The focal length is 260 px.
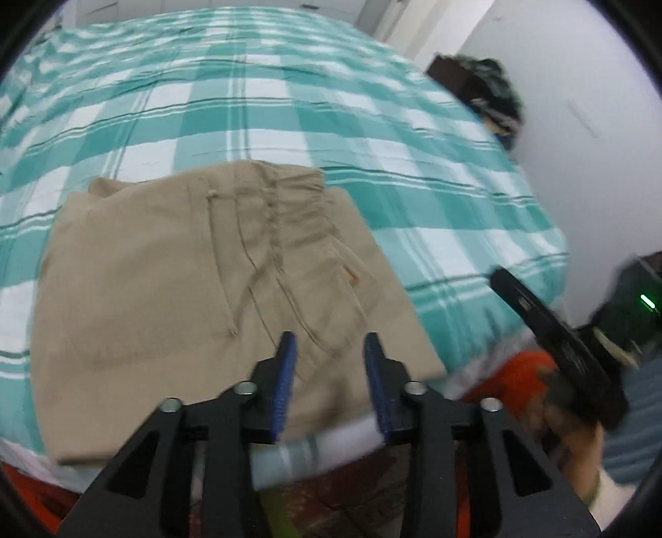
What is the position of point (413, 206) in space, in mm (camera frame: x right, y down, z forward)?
(114, -89, 316)

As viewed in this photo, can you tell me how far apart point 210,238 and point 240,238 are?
23 mm

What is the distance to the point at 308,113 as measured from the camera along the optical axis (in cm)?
34.7

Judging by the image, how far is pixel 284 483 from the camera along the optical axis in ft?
0.529

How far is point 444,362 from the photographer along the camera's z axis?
211 millimetres

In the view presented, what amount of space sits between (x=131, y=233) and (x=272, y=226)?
0.119 meters

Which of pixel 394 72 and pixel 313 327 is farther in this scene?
pixel 394 72

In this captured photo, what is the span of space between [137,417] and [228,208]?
6.59 inches

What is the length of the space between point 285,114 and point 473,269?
13.69 inches

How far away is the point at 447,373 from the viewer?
0.210 meters

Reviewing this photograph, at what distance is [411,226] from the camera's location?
0.961ft

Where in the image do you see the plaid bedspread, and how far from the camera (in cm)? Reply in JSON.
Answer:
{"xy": [290, 104], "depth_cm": 34.5}

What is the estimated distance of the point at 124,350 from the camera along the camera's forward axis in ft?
0.453

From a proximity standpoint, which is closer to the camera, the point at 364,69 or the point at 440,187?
the point at 440,187

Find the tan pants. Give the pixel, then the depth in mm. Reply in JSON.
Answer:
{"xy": [199, 282], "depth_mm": 164}

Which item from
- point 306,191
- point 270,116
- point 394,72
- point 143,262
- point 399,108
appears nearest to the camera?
point 143,262

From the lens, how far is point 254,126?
298 mm

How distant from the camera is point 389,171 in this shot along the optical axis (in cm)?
33.7

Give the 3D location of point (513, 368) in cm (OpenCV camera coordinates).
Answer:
(26.7, 13.6, 27.7)
